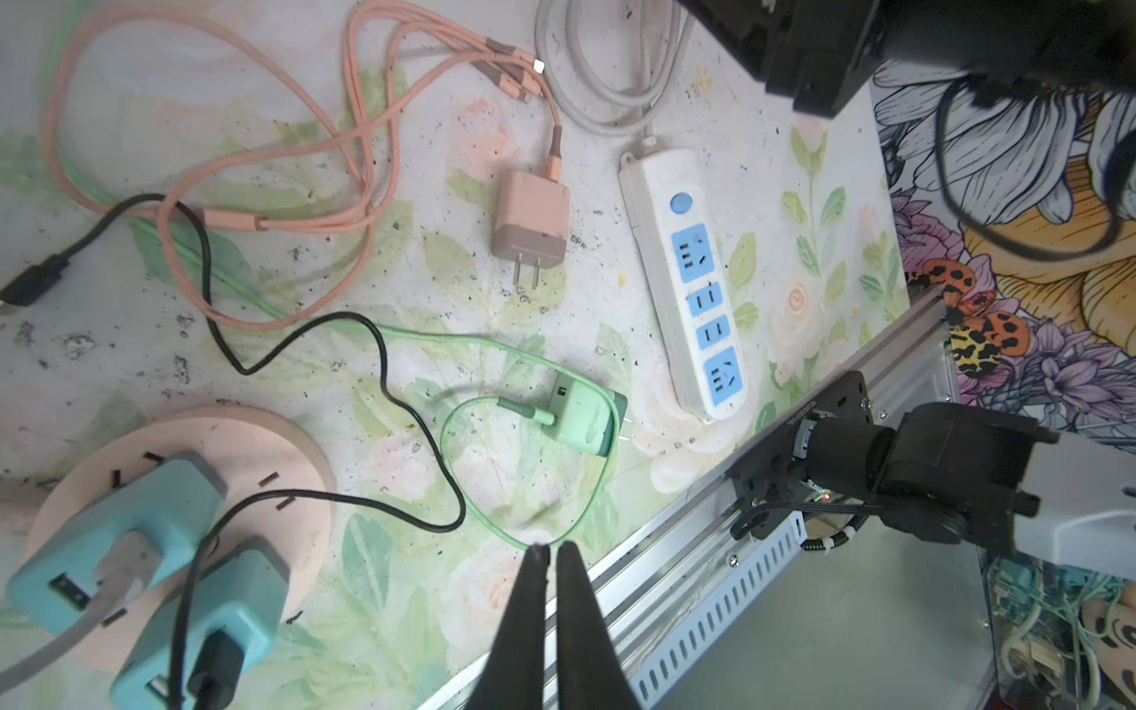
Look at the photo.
Query: 9.6 cm of clearance, enough for the white power strip at (664,198)? Answer yes or no.
Result: Yes
Query: If you measured from the camera, would the white power strip at (664,198) or the teal adapter at (167,504) be closer?
Result: The teal adapter is closer.
Query: Estimate the true distance between the white power strip at (664,198) and the teal adapter at (167,504).
Result: Somewhere around 28.9 cm.
Query: I'm curious how long the white power strip at (664,198) is.
Result: I make the white power strip at (664,198) about 18.6 cm.
